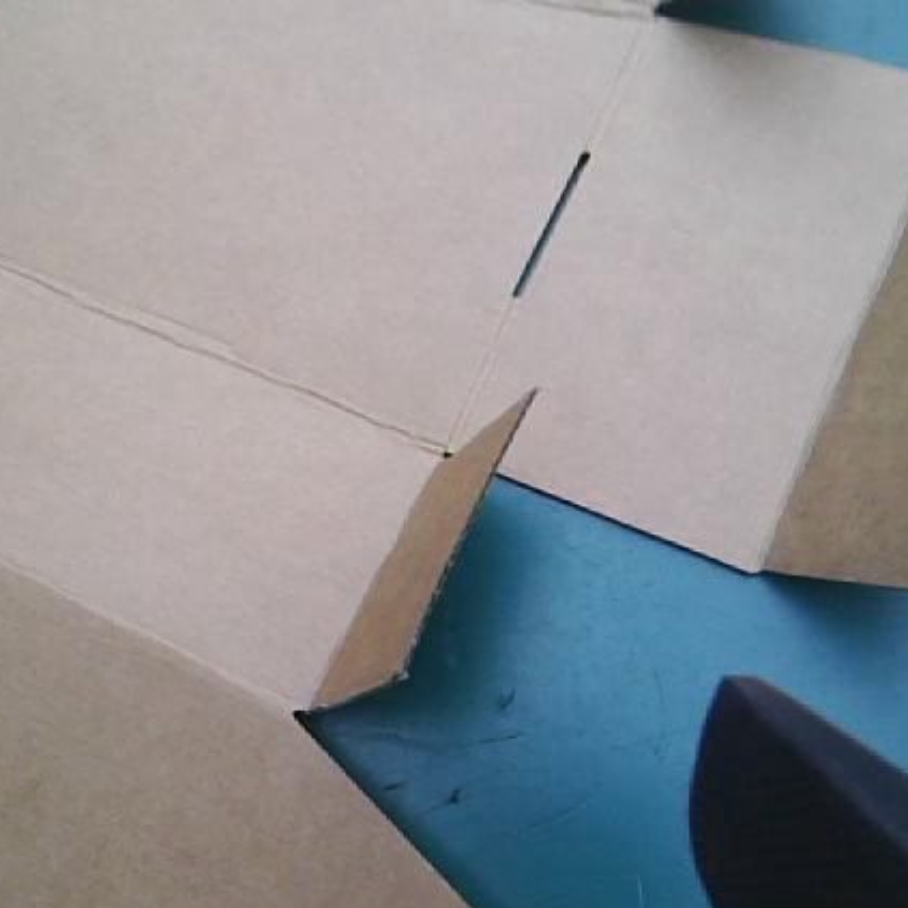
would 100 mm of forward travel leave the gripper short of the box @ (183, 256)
Yes.
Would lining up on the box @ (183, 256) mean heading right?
No.
